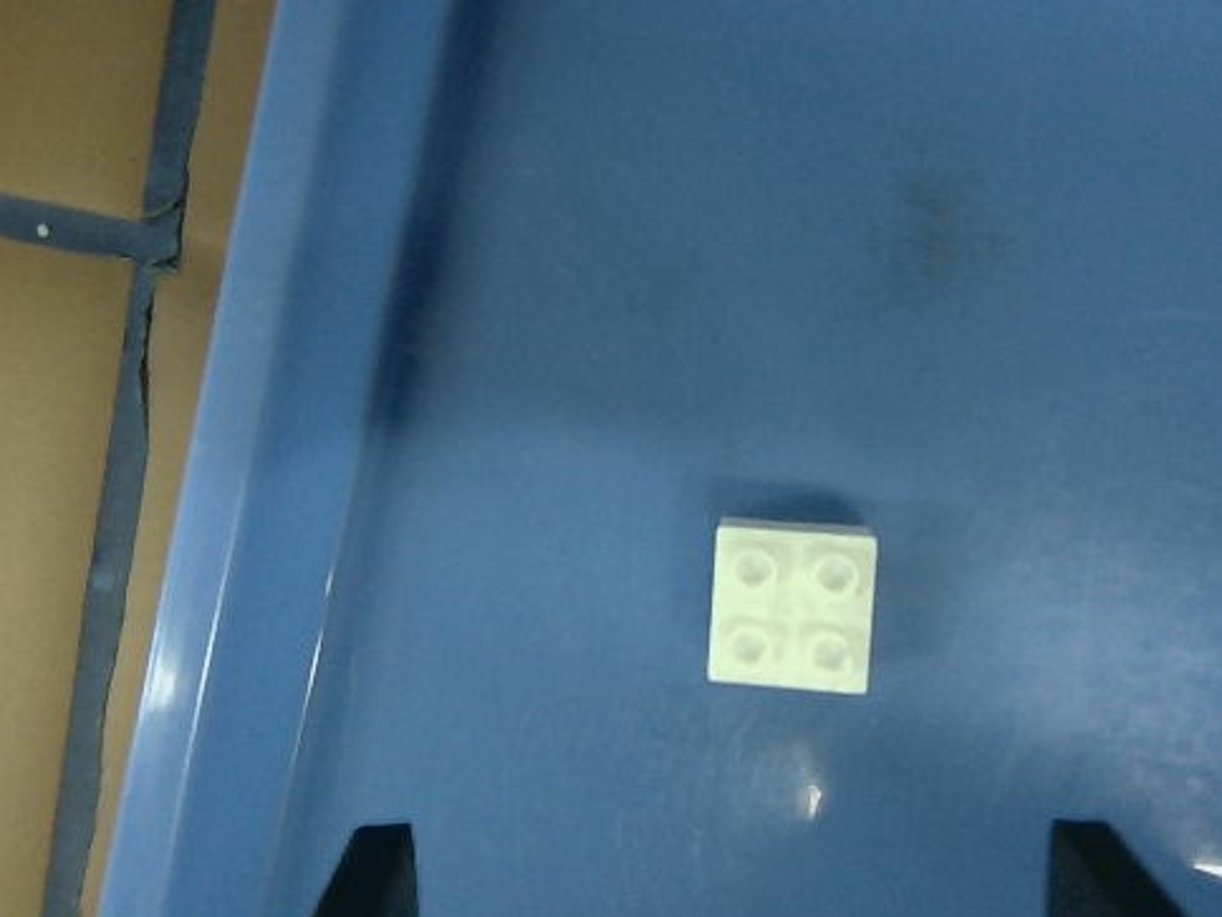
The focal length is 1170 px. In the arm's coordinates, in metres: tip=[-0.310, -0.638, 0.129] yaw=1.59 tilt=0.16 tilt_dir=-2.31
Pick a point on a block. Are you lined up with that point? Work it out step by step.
Block: pixel (788, 615)
Going straight down, the gripper lands at: (759, 691)
Error right in the picture ≈ 0.006 m
Error up in the picture ≈ 0.017 m
Picture right, in the arm's axes = (cos(yaw), sin(yaw)) = (cos(1.59), sin(1.59)) = (-0.019, 1.000)
Picture up, in the arm's axes = (-sin(yaw), cos(yaw)) = (-1.000, -0.019)
Move = error right × picture right + error up × picture up = 0.006 × (-0.019, 1.000) + 0.017 × (-1.000, -0.019) = (-0.017, 0.006) m
Target = tip + move = (-0.310, -0.638) + (-0.017, 0.006) = (-0.327, -0.632) m
Length of the move = √((-0.017)² + 0.006²) = 0.018 m
Lined up (within 0.02 m)? 0.018 < 0.02, so yes
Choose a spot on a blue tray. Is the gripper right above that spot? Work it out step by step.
Blue tray: pixel (874, 178)
Going straight down, the gripper lands at: (759, 691)
Error right in the picture ≈ 0.027 m
Error up in the picture ≈ 0.113 m
Picture right, in the arm's axes = (cos(yaw), sin(yaw)) = (cos(1.59), sin(1.59)) = (-0.019, 1.000)
Picture up, in the arm's axes = (-sin(yaw), cos(yaw)) = (-1.000, -0.019)
Move = error right × picture right + error up × picture up = 0.027 × (-0.019, 1.000) + 0.113 × (-1.000, -0.019) = (-0.114, 0.025) m
Target = tip + move = (-0.310, -0.638) + (-0.114, 0.025) = (-0.424, -0.613) m
Length of the move = √((-0.114)² + 0.025²) = 0.117 m
Lined up (within 0.02 m)? 0.117 ≥ 0.02, so no
